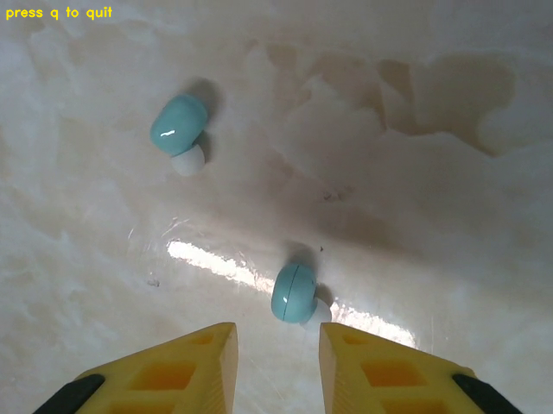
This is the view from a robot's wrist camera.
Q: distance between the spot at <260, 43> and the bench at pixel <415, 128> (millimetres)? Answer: 57 millimeters.
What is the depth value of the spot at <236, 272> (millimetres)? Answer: 134 millimeters.
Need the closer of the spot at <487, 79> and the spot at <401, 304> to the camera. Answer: The spot at <487, 79>.
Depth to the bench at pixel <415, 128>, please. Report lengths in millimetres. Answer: 108 millimeters.
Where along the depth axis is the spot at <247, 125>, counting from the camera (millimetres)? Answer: 119 millimeters.
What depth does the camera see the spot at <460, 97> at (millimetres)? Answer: 104 millimeters.
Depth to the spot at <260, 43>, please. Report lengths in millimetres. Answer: 111 millimeters.
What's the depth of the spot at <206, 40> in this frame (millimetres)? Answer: 114 millimeters.
